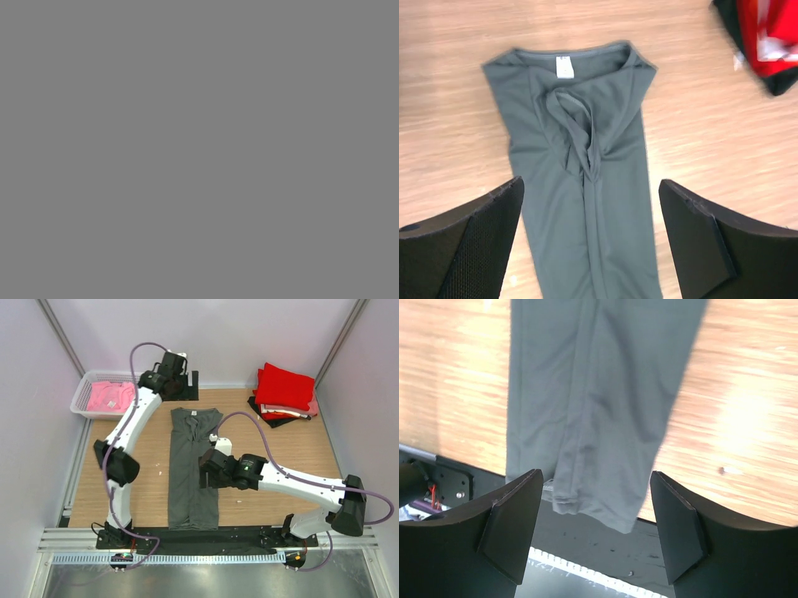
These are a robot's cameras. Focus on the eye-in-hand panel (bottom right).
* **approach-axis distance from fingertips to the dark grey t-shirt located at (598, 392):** 15.0cm
